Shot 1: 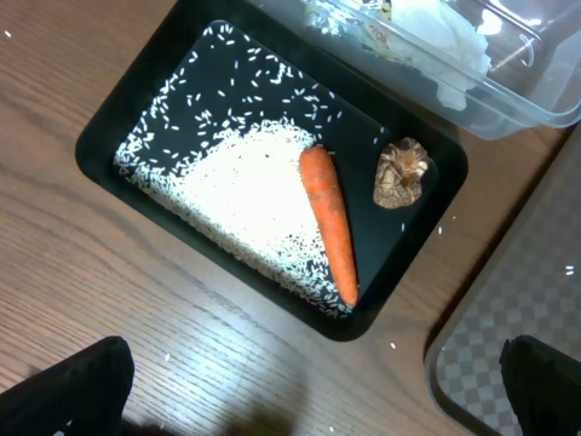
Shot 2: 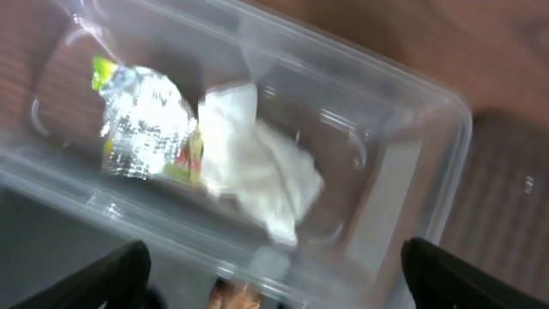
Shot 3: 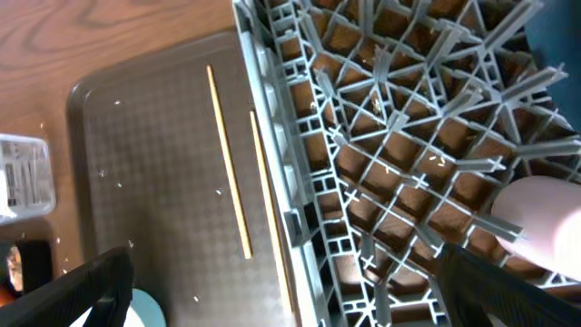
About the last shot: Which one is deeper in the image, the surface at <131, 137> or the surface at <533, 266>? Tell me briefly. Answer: The surface at <131, 137> is deeper.
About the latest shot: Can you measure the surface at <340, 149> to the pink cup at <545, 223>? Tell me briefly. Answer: Roughly 7.2 inches in a straight line.
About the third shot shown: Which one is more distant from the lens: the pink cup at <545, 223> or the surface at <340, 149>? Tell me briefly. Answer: The surface at <340, 149>, it's more distant.
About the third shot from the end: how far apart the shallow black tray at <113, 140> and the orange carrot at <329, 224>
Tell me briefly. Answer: approx 7.9 inches
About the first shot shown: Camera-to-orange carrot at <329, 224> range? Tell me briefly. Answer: It's roughly 12.8 inches from the lens.
